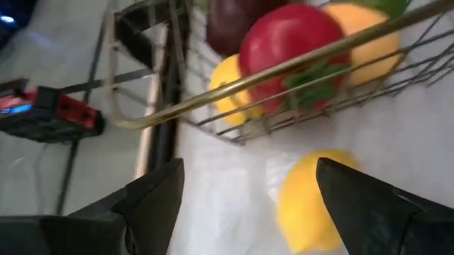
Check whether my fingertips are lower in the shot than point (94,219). No.
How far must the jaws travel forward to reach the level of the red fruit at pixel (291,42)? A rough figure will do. About 3 cm.
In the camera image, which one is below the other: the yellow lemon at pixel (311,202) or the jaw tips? The yellow lemon at pixel (311,202) appears below the jaw tips in the camera image.
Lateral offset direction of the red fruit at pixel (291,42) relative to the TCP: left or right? My answer: right.
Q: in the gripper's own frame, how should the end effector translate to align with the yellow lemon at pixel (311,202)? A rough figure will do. 4 cm right and 3 cm down, then it's aligned.
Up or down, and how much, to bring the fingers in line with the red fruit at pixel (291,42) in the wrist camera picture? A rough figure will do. Nudge it 6 cm up.
